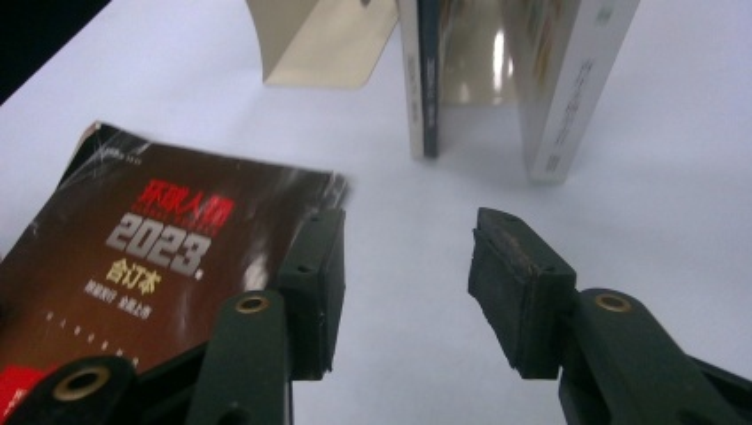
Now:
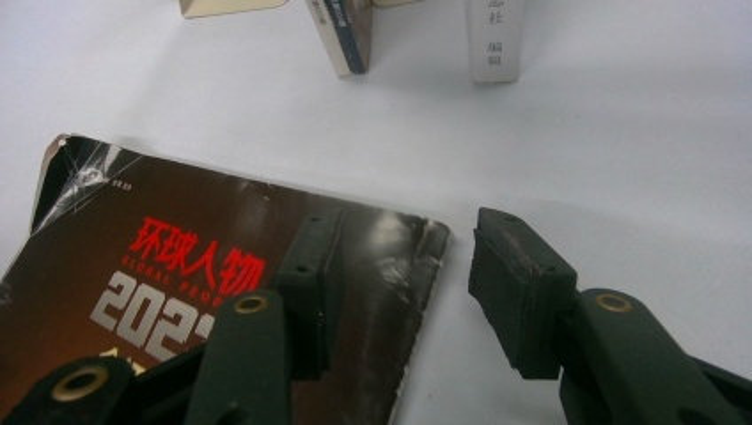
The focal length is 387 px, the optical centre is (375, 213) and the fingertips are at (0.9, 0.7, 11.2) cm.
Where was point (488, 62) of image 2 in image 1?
[546, 167]
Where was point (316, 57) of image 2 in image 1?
[393, 139]
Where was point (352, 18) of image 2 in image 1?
[437, 118]
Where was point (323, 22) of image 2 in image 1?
[416, 119]
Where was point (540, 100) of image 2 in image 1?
[584, 200]
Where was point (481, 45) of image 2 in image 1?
[544, 154]
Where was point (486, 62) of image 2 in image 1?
[544, 166]
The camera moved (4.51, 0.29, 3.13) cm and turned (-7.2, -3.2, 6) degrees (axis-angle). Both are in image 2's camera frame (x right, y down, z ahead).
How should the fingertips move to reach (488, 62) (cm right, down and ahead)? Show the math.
Match in image 1: (546, 167)
Lens distortion: small
Corrected for the turn = (546, 167) rotated by (7.2, 3.2, -6) degrees = (569, 95)
Shift in x = 569 - 488 = 81 px
Pixels from centre = 569 - 375 = 194 px
Depth = (focal length * move right - pixels from centre * move ahead) / shift = (387 * 4.51 - 194 * 3.13) / 81 = (1745.37 - 607.22) / 81 = 1138.15 / 81 = 14.1 cm
Right of the camera = (x - centre x) * depth / focal length = (488 - 375) * 14.1 / 387 = 4.1 cm
Down from the camera = (y - centre y) * depth / focal length = (62 - 213) * 14.1 / 387 = -5.5 cm
From the fingertips = (right, down, depth) - fingertips = (4.1, -5.5, 14.1) - (0.9, 0.7, 11.2) = (3.2, -6.2, 2.9) cm
Would closing now pinch that exact spot? no
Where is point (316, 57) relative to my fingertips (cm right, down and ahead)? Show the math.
Match in image 1: (393, 139)
Lens distortion: small
Corrected for the turn = (393, 139) rotated by (7.2, 3.2, -6) degrees = (405, 84)
Shift in x = 405 - 316 = 89 px
Pixels from centre = 405 - 375 = 30 px
Depth = (focal length * move right - pixels from centre * move ahead) / shift = (387 * 4.51 - 30 * 3.13) / 89 = (1745.37 - 93.9) / 89 = 1651.47 / 89 = 18.6 cm
Right of the camera = (x - centre x) * depth / focal length = (316 - 375) * 18.6 / 387 = -2.8 cm
Down from the camera = (y - centre y) * depth / focal length = (57 - 213) * 18.6 / 387 = -7.5 cm
From the fingertips = (right, down, depth) - fingertips = (-2.8, -7.5, 18.6) - (0.9, 0.7, 11.2) = (-3.7, -8.2, 7.4) cm
Would closing now pinch that exact spot? no
